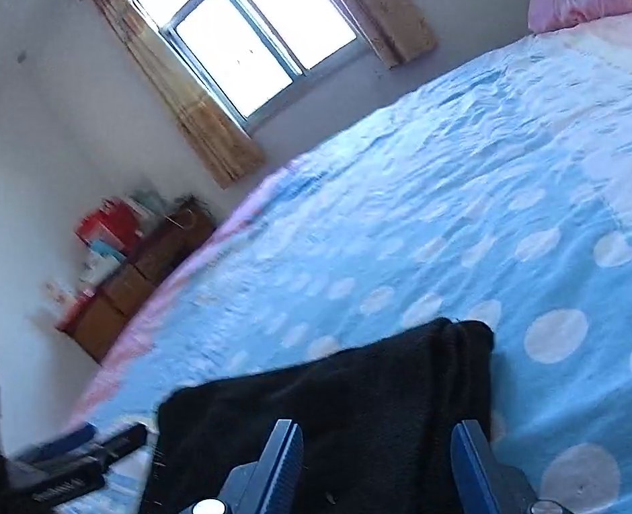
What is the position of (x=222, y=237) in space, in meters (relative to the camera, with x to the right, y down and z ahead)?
(-0.267, -0.061, 1.171)

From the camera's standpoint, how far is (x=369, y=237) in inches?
17.17

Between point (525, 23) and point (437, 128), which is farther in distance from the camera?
point (525, 23)

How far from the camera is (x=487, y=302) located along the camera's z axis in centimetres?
22.0

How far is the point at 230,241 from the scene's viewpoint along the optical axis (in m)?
1.024

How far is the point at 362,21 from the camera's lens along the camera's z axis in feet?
6.512

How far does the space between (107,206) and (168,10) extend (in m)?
1.426

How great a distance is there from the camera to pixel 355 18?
1.986 m

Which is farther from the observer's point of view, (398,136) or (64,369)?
(64,369)

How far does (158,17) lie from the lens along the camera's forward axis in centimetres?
240.9

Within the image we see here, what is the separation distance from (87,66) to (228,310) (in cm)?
302.6

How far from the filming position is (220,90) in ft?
8.493

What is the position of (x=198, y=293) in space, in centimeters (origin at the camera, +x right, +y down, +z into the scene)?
(-24.0, 6.9, 81.9)

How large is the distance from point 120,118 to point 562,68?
9.732 ft

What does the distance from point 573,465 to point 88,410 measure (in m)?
0.795

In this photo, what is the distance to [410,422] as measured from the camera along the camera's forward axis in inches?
5.92

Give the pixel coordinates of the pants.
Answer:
(343,399)

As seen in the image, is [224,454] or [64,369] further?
[64,369]
